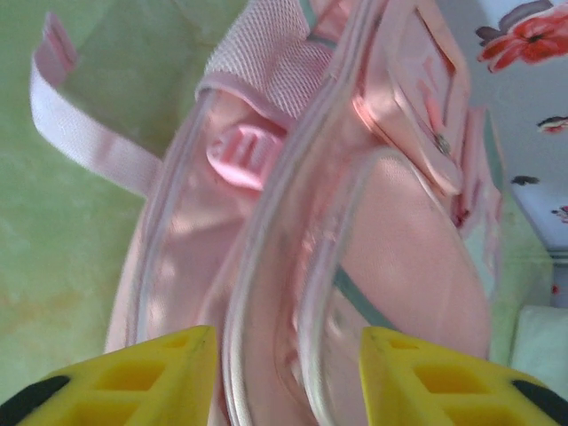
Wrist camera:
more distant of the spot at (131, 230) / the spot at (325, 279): The spot at (131, 230).
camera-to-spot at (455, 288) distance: 9 in.
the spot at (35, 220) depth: 7 in.
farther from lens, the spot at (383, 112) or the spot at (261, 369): The spot at (383, 112).
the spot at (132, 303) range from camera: 6 in.
